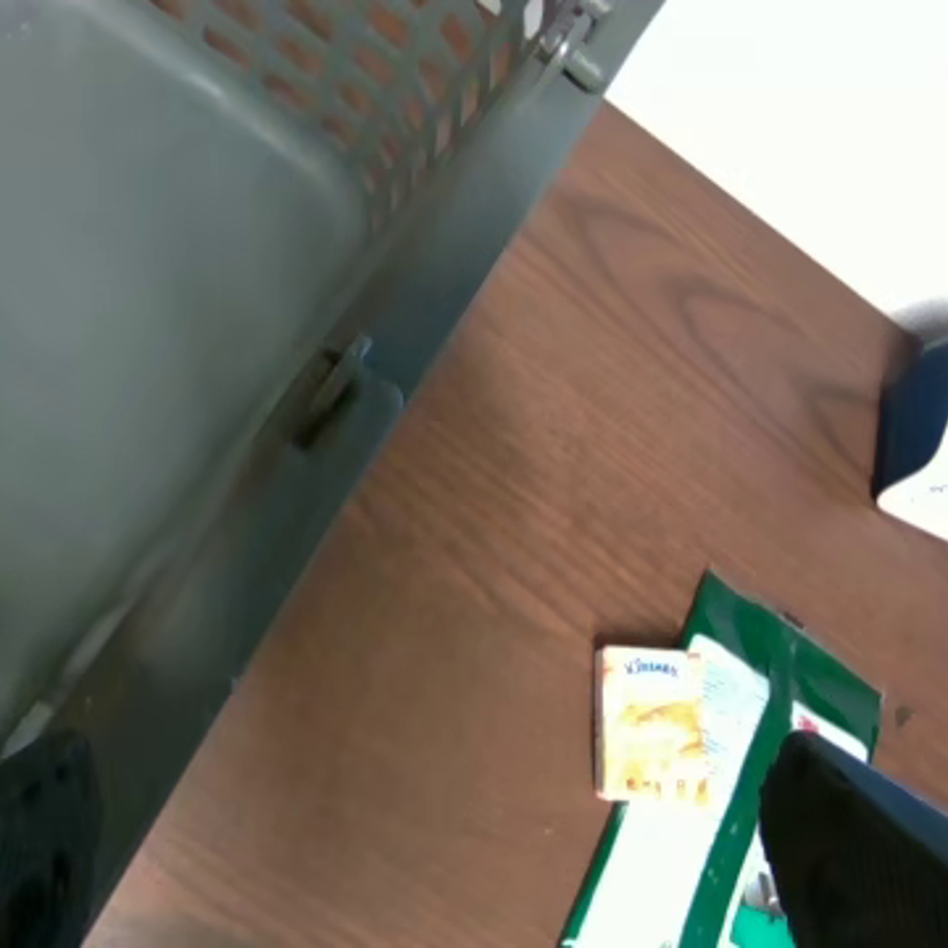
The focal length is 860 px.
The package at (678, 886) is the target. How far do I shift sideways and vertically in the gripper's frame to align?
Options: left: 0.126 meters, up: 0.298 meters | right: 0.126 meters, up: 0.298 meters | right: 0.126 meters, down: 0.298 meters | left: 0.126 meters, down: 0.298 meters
right: 0.126 meters, down: 0.298 meters
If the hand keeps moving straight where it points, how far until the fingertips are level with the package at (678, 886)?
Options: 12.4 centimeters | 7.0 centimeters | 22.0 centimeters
22.0 centimeters
